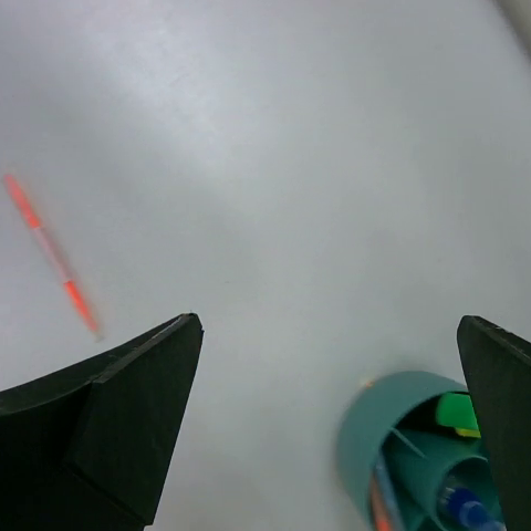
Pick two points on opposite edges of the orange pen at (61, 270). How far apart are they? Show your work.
True size ≈ 14.3 cm
Edge pixels: (6, 175), (99, 336)
Size in pixels = √((99 − 6)² + (336 − 175)²) = 186 px
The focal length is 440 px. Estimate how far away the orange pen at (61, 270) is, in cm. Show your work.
Distance = focal length × true size / size in pixels = 440 × 14.3 / 186 = 33.8 cm
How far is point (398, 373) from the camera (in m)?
0.43
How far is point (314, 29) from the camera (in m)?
0.40
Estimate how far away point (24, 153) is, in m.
0.34
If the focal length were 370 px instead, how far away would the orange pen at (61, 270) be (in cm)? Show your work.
Distance = focal length × true size / size in pixels = 370 × 14.3 / 186 = 28.4 cm
